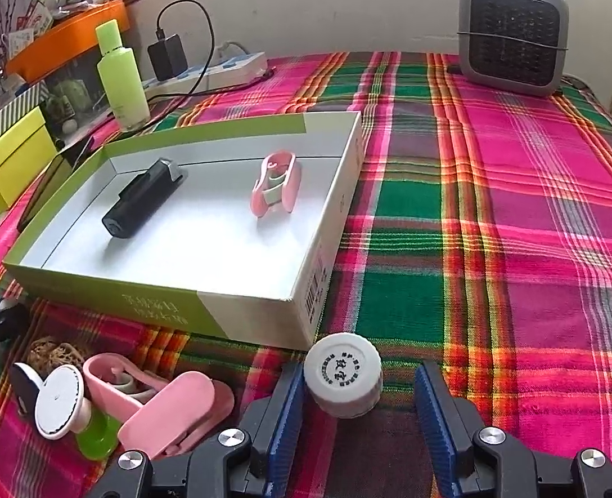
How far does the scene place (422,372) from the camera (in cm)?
10.4

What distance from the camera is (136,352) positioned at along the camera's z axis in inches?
6.06

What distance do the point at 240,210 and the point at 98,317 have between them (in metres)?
0.109

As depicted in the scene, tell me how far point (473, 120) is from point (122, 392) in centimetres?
30.7

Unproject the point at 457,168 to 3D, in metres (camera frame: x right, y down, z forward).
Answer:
(0.096, -0.055, 0.206)

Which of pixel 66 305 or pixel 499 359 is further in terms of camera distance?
pixel 66 305

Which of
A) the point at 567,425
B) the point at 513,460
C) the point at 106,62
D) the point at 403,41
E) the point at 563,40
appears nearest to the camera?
the point at 513,460

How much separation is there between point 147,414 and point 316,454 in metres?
0.064

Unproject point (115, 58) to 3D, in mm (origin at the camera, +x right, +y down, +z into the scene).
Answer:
(-244, -239, 336)

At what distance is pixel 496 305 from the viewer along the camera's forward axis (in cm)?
13.3

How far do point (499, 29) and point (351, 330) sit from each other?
1.108 ft

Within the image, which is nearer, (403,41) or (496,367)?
(496,367)

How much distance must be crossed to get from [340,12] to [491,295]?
1.830 feet

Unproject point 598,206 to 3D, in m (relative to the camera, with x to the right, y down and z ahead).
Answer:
(0.186, -0.034, 0.164)

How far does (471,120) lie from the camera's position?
0.257 metres

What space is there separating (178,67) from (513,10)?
46.1 centimetres

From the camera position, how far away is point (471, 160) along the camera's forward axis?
0.211 meters

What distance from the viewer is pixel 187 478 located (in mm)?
62

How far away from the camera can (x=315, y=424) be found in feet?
0.380

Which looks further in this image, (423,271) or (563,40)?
(563,40)

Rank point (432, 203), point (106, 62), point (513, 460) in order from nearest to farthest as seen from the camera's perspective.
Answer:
point (513, 460)
point (432, 203)
point (106, 62)

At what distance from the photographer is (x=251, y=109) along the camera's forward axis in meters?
0.329

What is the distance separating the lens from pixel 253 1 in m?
0.510
